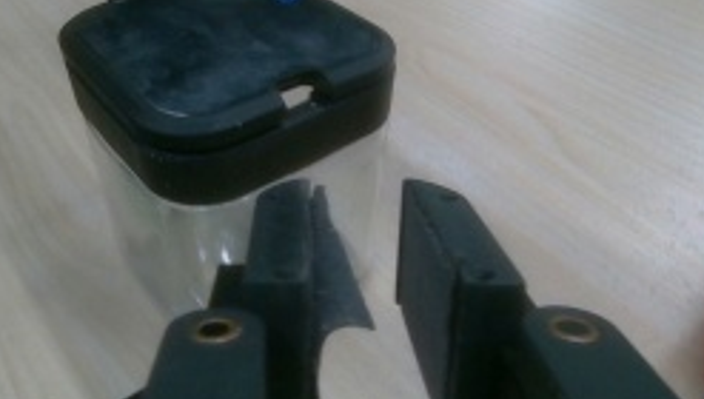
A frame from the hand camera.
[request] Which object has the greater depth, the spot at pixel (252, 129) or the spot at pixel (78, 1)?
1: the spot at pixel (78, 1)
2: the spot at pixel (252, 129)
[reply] 1
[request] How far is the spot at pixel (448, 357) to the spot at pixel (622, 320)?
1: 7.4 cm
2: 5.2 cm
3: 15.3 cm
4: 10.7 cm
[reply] 3
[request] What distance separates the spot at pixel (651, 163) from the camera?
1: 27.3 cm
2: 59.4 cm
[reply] 1
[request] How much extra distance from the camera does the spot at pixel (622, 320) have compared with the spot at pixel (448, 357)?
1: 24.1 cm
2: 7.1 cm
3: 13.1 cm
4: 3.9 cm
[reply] 3
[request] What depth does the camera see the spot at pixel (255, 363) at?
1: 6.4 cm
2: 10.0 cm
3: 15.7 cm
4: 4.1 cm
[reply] 1
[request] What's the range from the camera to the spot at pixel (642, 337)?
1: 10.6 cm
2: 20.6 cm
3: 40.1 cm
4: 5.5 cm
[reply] 2
